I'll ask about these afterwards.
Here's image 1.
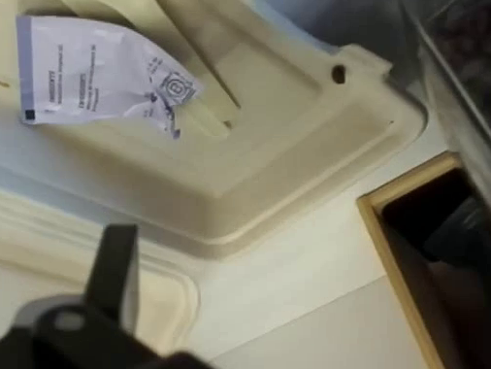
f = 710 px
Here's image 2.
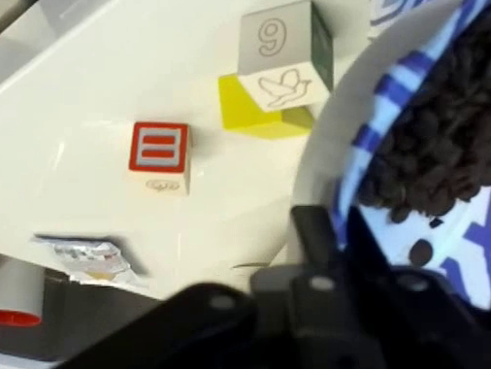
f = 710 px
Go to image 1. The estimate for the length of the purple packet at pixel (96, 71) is 7 cm.
